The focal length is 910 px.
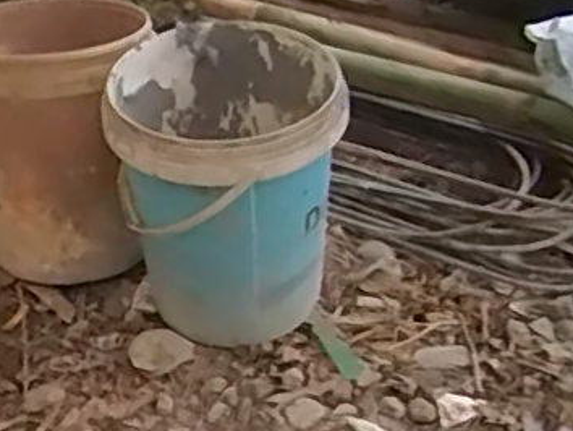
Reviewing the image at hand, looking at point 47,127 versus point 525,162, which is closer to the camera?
point 47,127

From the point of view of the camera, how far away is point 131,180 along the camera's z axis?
119.4 centimetres

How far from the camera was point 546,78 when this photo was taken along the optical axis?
164.6 centimetres

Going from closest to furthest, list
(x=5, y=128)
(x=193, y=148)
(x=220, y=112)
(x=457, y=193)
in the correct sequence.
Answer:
(x=193, y=148), (x=5, y=128), (x=220, y=112), (x=457, y=193)

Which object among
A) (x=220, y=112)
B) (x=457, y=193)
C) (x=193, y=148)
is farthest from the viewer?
(x=457, y=193)

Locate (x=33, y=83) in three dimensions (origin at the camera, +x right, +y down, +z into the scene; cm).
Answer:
(-34.2, -17.8, 121.8)

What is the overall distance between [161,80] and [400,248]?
18.61 inches

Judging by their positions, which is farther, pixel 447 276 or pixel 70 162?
pixel 447 276

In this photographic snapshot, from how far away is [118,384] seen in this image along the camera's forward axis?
1.236 metres

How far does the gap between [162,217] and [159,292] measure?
0.749 feet

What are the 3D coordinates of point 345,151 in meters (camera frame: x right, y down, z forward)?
(0.104, -0.113, 1.638)

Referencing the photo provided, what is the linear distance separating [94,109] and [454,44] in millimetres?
897

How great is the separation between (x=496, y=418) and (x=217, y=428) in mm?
367

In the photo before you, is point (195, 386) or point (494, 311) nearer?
point (195, 386)

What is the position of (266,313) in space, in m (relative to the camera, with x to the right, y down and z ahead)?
(-0.028, 0.134, 1.240)

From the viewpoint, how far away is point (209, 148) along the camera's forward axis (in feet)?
3.502

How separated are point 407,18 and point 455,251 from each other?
26.35 inches

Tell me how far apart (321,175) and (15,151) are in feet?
1.410

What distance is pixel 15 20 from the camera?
141.4 cm

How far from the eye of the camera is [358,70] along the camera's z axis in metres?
1.770

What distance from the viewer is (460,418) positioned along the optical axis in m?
1.205

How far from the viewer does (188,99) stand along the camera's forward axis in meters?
1.315

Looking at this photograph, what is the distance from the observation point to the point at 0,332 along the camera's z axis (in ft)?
4.339
